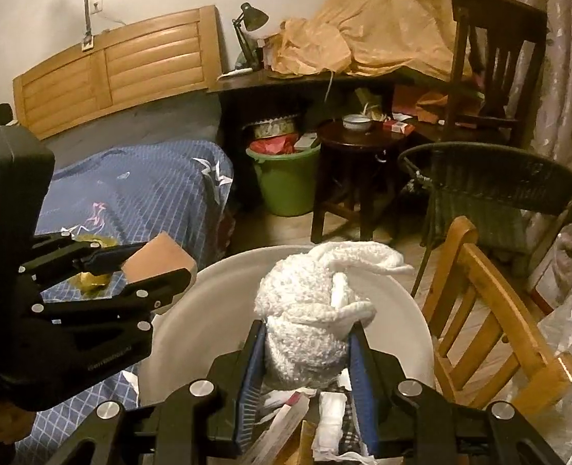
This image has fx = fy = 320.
Looking at the bundled white cloth near <312, 303> and the blue quilt near <142, 196>, what sits nearer the lens is the bundled white cloth.
The segment joining the bundled white cloth near <312, 303> and point <228, 366> has a length of 39 millimeters.
The camera depth at point <292, 152> is 1261 millimeters.
